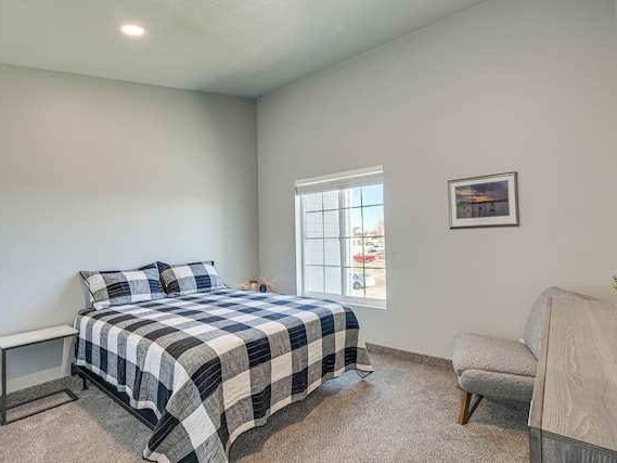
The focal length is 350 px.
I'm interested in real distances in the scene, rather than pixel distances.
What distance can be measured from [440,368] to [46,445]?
291cm

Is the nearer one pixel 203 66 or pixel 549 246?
pixel 549 246

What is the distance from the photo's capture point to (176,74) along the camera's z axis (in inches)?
142

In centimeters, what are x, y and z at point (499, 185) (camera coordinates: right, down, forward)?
(152, -36, 271)

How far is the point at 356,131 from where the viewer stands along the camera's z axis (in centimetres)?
364

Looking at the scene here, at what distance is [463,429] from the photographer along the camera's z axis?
213cm

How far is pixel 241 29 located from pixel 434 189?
212cm

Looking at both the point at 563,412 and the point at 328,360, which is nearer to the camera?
the point at 563,412

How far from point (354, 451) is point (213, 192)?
3204mm

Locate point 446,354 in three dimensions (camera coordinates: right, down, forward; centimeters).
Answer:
(121, 108, 300)

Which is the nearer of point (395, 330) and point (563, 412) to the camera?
point (563, 412)

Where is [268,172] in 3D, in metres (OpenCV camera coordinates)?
(-0.52, -0.77, 4.58)

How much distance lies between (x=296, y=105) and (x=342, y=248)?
5.97 ft

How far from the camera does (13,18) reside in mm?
2497

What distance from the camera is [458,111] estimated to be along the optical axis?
115 inches

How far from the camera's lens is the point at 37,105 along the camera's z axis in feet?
10.3

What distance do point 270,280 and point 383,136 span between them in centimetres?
230

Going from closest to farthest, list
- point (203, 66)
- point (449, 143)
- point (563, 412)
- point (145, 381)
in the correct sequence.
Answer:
point (563, 412)
point (145, 381)
point (449, 143)
point (203, 66)

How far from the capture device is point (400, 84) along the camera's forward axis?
3299 mm

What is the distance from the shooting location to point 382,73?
3.42m

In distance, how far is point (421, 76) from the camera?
316cm

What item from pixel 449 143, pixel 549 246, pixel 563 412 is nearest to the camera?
pixel 563 412

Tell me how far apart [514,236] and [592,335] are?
1632mm
